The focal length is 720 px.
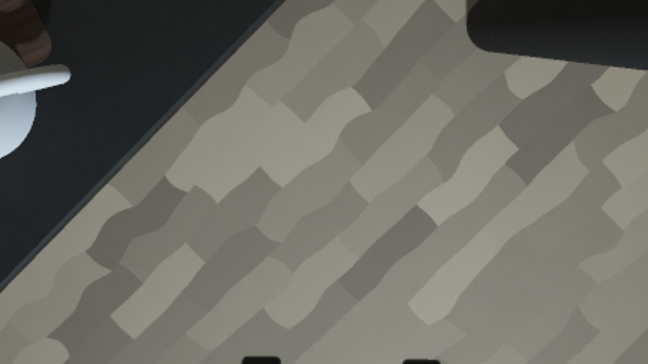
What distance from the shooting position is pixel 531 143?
1.188 meters

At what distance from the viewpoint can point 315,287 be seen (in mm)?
1244

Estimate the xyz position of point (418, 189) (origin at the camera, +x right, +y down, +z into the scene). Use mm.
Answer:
(161, 12, 1206)

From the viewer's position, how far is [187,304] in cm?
125.3

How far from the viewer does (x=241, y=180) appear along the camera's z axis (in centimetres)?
120.7

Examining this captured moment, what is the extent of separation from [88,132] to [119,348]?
93.0 centimetres

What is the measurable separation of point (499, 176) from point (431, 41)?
25.3 centimetres

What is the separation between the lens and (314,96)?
1.177m

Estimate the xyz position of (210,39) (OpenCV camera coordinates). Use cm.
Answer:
(-6.5, -8.2, 41.5)

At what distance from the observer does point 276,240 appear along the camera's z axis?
122.8 centimetres

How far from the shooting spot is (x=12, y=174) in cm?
43.3

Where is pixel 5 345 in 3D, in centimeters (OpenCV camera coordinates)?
(-55.3, 28.2, 127.2)

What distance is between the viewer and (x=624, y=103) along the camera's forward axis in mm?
1172

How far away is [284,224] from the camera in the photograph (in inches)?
48.11
